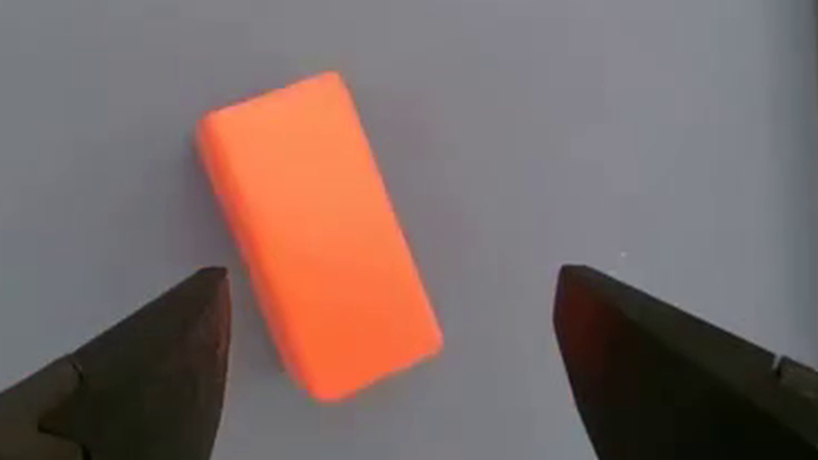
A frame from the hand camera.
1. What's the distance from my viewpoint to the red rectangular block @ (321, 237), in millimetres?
143 millimetres
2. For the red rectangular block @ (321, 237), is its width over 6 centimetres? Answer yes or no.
no
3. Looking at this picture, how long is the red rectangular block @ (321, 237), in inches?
2.4 inches
